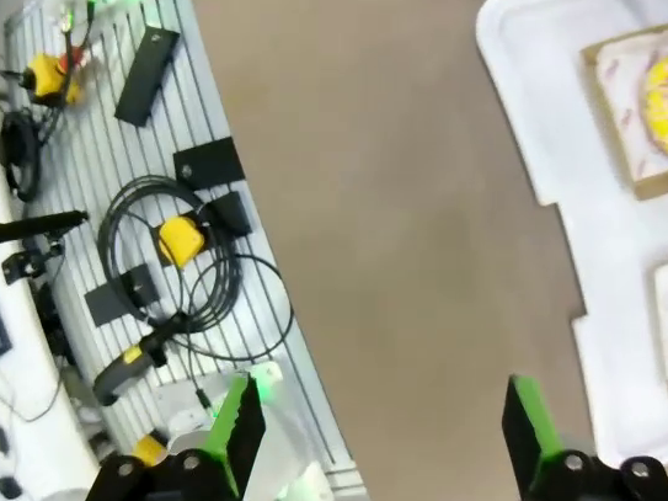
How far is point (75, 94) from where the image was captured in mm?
628

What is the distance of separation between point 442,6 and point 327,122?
147 mm

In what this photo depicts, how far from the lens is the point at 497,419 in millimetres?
379

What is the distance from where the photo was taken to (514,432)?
4.53 inches

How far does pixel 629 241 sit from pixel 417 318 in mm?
201

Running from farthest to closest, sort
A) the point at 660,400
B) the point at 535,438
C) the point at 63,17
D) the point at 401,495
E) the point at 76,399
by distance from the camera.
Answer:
1. the point at 76,399
2. the point at 63,17
3. the point at 401,495
4. the point at 660,400
5. the point at 535,438

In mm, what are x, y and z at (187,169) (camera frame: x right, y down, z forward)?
(-198, -110, 575)

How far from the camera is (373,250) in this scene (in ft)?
1.28

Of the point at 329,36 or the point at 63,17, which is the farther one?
the point at 63,17

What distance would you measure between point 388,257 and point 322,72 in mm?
177

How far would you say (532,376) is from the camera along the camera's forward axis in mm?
365

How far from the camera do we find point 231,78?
1.330 feet

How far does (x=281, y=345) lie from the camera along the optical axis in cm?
58.9

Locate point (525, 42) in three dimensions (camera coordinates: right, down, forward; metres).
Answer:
(0.159, -0.176, 0.323)

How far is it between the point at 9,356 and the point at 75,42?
567mm

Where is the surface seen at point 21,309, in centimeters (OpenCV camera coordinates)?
(-54.6, 9.9, 63.9)

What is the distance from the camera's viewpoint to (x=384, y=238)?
0.39m

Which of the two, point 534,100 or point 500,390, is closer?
point 534,100

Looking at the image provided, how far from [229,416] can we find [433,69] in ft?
1.09

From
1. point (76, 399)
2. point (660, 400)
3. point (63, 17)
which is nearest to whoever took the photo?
point (660, 400)

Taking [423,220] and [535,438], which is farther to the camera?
[423,220]

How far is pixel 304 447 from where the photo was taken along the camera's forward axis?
1.937 feet

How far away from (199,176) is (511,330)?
0.43 meters
